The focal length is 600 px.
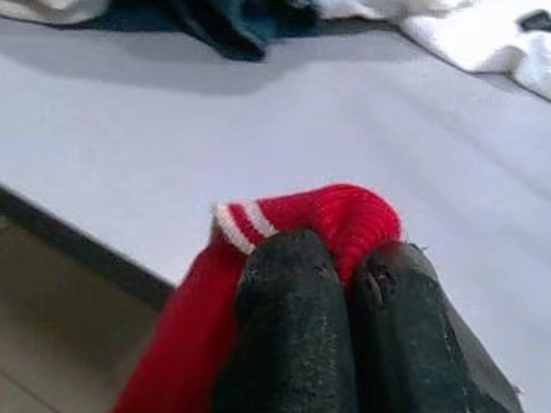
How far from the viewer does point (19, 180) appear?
22.9 centimetres

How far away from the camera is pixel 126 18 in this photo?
1.140ft

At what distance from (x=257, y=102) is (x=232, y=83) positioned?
2.1cm

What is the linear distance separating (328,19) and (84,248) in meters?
0.275

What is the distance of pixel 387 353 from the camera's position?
64 mm

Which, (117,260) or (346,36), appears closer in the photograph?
(117,260)

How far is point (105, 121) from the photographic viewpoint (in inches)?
10.71

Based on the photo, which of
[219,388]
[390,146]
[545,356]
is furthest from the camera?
[390,146]

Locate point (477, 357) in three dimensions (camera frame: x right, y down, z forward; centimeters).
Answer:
(2.2, 1.7, 6.5)

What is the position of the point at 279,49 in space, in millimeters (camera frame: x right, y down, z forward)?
(3, -95, 367)

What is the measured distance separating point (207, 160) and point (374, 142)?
88 millimetres

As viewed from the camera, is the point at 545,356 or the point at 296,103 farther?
the point at 296,103

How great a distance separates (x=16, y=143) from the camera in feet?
0.811

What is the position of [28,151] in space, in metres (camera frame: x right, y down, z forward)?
(-0.098, -0.022, 0.244)

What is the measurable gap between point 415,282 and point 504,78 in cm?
37.0

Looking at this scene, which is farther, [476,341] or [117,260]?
[117,260]

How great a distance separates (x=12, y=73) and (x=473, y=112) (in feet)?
0.817

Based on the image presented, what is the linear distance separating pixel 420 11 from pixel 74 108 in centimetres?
26.0

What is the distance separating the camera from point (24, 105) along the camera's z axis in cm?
27.0

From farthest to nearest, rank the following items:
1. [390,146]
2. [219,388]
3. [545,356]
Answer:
[390,146] > [545,356] > [219,388]

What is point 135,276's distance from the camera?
0.205 metres

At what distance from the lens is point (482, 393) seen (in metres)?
0.060

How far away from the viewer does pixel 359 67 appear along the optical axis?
1.212ft
